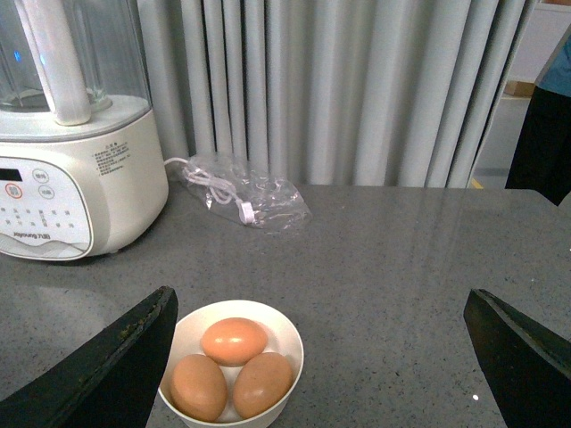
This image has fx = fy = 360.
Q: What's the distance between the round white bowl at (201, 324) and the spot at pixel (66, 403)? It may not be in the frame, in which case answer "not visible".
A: 27.0 centimetres
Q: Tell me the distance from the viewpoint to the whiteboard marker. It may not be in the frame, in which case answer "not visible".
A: not visible
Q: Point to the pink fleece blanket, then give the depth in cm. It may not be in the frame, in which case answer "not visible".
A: not visible
